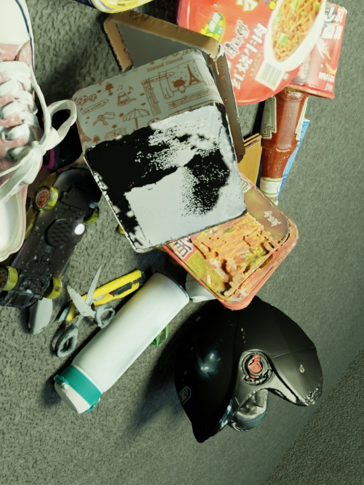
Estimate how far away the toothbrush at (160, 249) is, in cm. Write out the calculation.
Edge pixels: (116, 228), (178, 263)
Physical size across the view ~ 10.0 cm
Apparent size = sqrt((178 - 116)**2 + (263 - 228)**2) = 71 px
Focal length ~ 620 px
Distance from the camera = focal length * physical size / apparent size = 620 * 10.0 / 71 = 87.3 cm
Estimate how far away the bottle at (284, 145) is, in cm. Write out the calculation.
Edge pixels: (292, 88), (264, 195)
Physical size across the view ~ 17.0 cm
Apparent size = sqrt((292 - 264)**2 + (195 - 88)**2) = 111 px
Distance from the camera = focal length * physical size / apparent size = 620 * 17.0 / 111 = 95.0 cm
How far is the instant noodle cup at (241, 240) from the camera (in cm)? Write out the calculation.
Edge pixels: (274, 204), (199, 284)
Physical size across the view ~ 15.1 cm
Apparent size = sqrt((274 - 199)**2 + (284 - 204)**2) = 110 px
Distance from the camera = focal length * physical size / apparent size = 620 * 15.1 / 110 = 85.1 cm
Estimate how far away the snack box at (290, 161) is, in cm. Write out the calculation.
Edge pixels: (308, 119), (275, 202)
Physical size across the view ~ 15.0 cm
Apparent size = sqrt((308 - 275)**2 + (202 - 119)**2) = 89 px
Distance from the camera = focal length * physical size / apparent size = 620 * 15.0 / 89 = 104.5 cm
